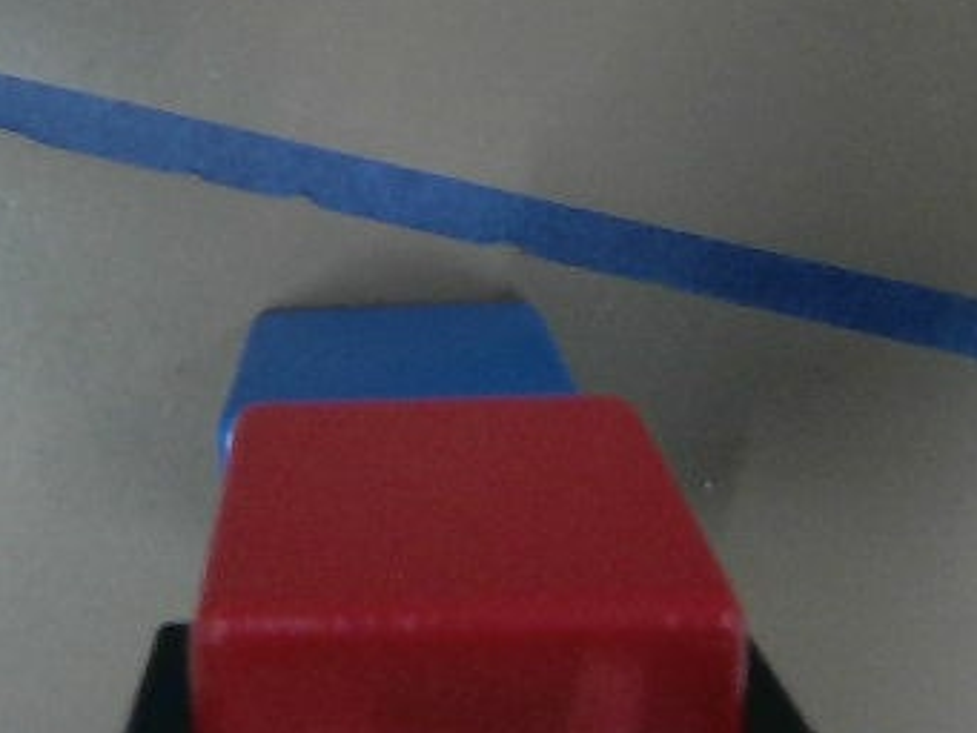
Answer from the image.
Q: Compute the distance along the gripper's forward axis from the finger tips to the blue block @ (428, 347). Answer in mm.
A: Approx. 47 mm
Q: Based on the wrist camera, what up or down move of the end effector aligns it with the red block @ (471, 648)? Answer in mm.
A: Up 22 mm
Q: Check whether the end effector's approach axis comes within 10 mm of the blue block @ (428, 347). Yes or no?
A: No
